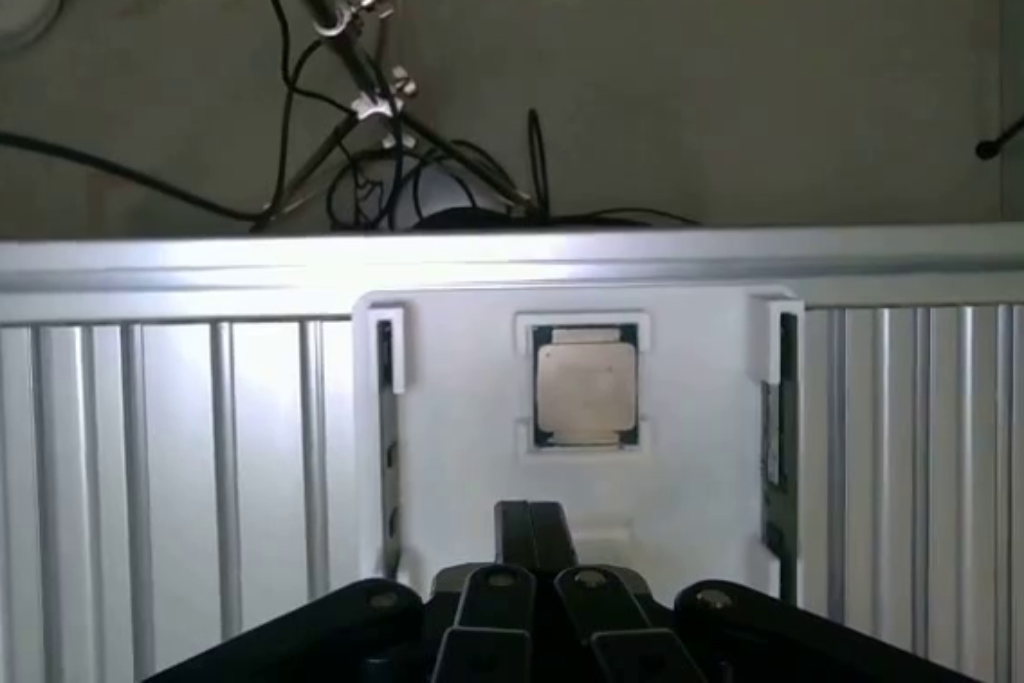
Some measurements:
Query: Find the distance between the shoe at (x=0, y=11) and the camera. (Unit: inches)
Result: 41.9 in.
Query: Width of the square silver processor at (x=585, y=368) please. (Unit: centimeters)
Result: The square silver processor at (x=585, y=368): about 4.2 cm.
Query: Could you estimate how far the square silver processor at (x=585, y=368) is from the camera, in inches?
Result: Close to 11.8 in.
